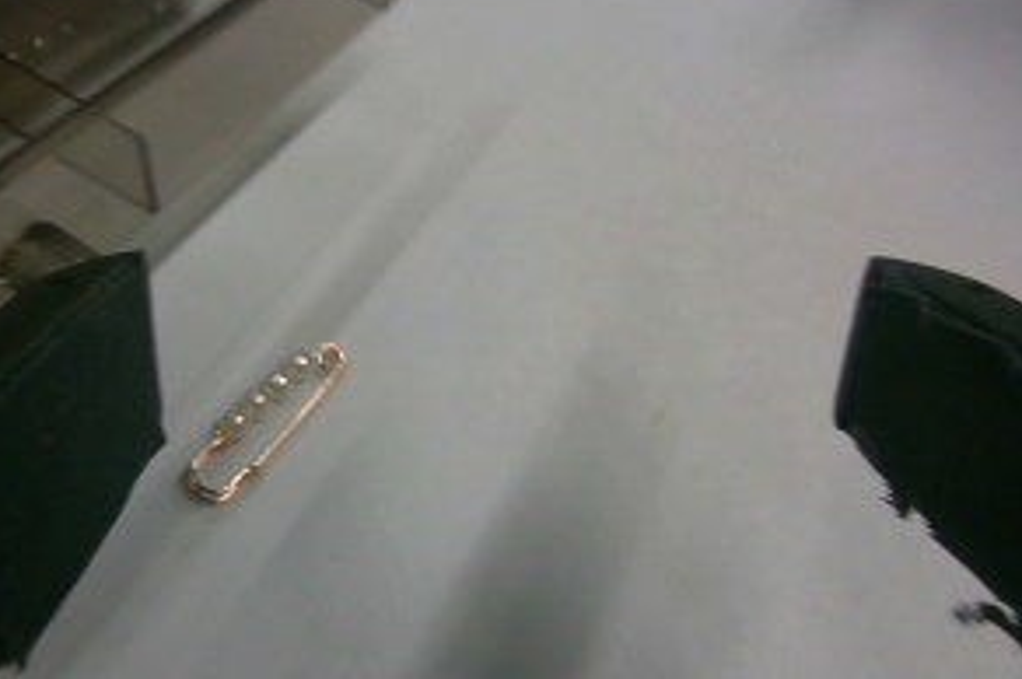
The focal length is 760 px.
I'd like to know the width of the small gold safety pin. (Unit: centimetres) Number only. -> 1.1
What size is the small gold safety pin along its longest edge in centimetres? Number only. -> 3.8
